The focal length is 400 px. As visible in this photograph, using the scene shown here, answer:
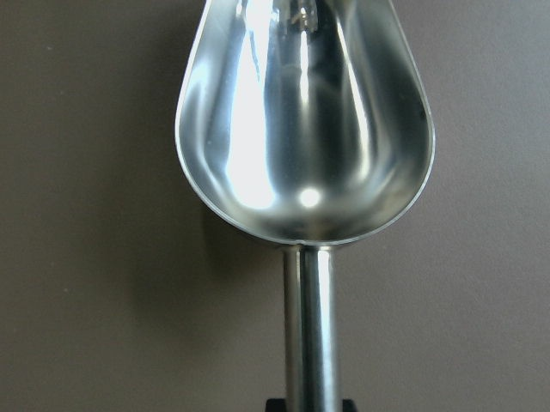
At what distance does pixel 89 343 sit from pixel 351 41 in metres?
0.175

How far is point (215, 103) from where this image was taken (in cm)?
15.4

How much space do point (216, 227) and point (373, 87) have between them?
0.302 feet

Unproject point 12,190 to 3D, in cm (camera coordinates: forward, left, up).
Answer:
(18.6, 12.4, 0.7)

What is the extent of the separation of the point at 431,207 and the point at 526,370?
84mm

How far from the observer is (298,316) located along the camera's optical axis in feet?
0.354

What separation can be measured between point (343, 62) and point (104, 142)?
0.382 feet

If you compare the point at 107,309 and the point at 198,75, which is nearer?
the point at 198,75

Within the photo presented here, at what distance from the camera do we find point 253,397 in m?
0.175

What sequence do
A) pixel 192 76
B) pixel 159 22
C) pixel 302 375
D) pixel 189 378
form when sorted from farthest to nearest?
pixel 159 22, pixel 189 378, pixel 192 76, pixel 302 375

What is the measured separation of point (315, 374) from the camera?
0.103m

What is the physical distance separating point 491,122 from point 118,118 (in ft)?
0.593

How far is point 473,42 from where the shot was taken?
199mm

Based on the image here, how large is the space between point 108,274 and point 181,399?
0.213 ft

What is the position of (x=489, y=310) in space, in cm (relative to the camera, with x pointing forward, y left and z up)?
(18.1, -9.8, -4.8)

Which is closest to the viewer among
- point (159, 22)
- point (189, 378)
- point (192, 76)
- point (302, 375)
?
point (302, 375)

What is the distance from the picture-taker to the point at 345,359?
17.8cm

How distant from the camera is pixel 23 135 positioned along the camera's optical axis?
190mm

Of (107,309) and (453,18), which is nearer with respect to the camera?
(107,309)

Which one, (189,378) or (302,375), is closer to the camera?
(302,375)

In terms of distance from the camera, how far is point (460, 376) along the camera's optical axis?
177mm

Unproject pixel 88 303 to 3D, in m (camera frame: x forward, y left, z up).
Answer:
(0.180, 0.085, -0.045)

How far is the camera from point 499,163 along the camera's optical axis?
0.626ft
